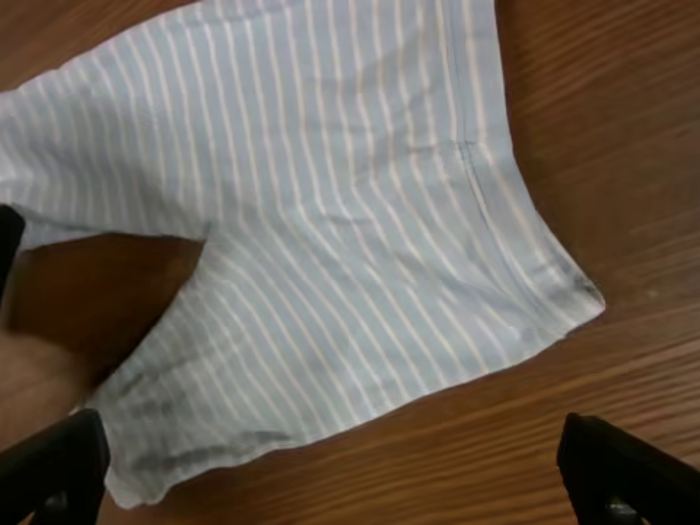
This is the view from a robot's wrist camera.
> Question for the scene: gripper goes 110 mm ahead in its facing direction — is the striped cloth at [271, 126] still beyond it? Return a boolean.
true
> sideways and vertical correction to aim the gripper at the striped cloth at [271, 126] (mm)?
left 36, up 36
